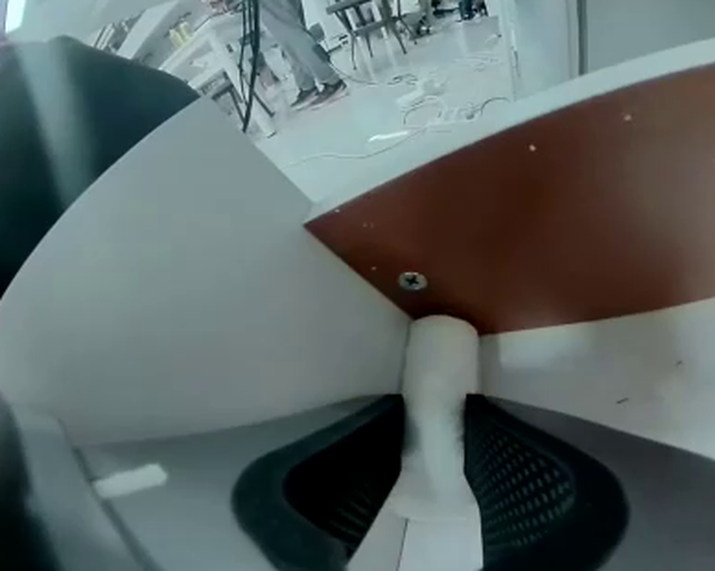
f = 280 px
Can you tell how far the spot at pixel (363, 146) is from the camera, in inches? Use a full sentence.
From the lens, the spot at pixel (363, 146) is about 37.8 in away.
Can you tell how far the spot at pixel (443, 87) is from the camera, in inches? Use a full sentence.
From the lens, the spot at pixel (443, 87) is about 41.0 in away.
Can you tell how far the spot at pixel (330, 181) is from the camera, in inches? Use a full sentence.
From the lens, the spot at pixel (330, 181) is about 35.7 in away.
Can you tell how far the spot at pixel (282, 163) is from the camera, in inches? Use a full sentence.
From the lens, the spot at pixel (282, 163) is about 48.9 in away.
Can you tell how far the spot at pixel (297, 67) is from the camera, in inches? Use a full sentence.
From the lens, the spot at pixel (297, 67) is about 61.7 in away.
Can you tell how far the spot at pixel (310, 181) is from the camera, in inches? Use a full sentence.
From the lens, the spot at pixel (310, 181) is about 38.7 in away.
